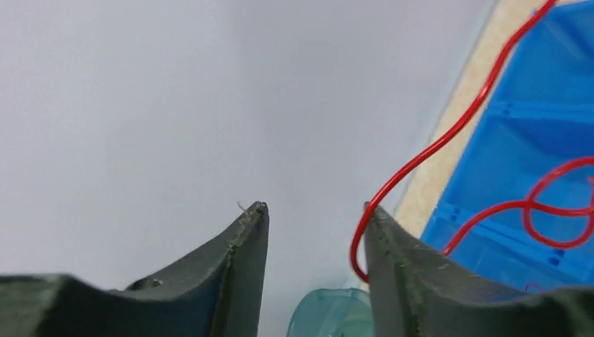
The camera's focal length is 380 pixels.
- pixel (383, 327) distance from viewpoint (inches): 3.8
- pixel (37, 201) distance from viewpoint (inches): 22.4
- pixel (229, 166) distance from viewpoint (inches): 25.6
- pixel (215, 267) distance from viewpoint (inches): 3.3
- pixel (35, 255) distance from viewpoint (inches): 22.9
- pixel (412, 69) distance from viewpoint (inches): 28.9
